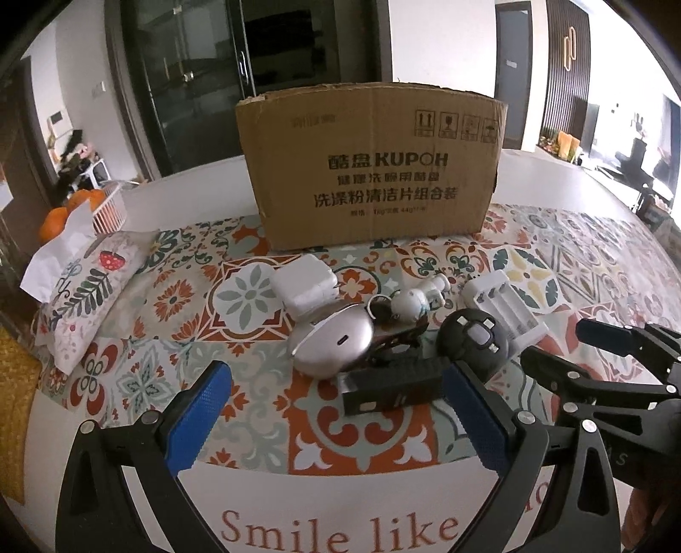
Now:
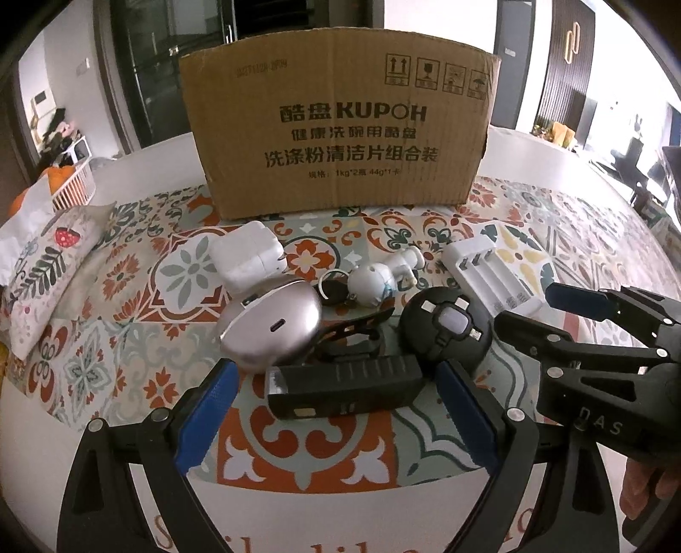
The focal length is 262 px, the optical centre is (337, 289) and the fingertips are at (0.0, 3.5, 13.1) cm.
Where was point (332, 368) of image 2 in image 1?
[389, 370]
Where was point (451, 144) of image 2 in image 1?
[468, 183]
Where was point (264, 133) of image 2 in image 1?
[314, 177]
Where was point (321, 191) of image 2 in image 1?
[360, 226]
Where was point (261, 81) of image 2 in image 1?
[313, 132]
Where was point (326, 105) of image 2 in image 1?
[366, 155]
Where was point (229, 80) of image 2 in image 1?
[285, 130]
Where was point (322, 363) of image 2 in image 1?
[377, 368]
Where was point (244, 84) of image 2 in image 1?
[298, 134]
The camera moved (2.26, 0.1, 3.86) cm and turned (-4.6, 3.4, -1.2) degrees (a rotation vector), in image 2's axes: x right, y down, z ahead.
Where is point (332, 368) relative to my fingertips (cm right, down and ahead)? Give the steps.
Match in image 1: (389, 370)
Lens distortion: small
With the camera's turn undone = (389, 370) rotated by (4.6, -3.4, 1.2) degrees = (371, 348)
Shift in x = 371 - 332 = 39 px
Pixels from centre = 371 - 337 = 34 px
Depth = (focal length * move right - pixels from centre * move ahead) / shift = (262 * 2.26 - 34 * 3.86) / 39 = (592.12 - 131.24) / 39 = 460.88 / 39 = 11.8 cm
Right of the camera ≈ -0.3 cm
Down from the camera ≈ 3.7 cm
Offset = (right, down, depth) - fingertips = (-0.3, 3.7, 11.8) - (0.0, 3.5, 13.1) = (-0.3, 0.2, -1.3) cm
Would closing now pinch that exact spot? yes
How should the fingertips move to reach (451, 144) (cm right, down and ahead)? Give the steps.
Match in image 1: (468, 183)
Lens distortion: too large to triangulate
Depth ≈ 17.0 cm
Right of the camera ≈ 9.0 cm
Down from the camera ≈ -11.5 cm
Offset = (right, down, depth) - fingertips = (9.0, -11.5, 17.0) - (0.0, 3.5, 13.1) = (9.0, -15.0, 3.9) cm
Would closing now pinch that exact spot? no
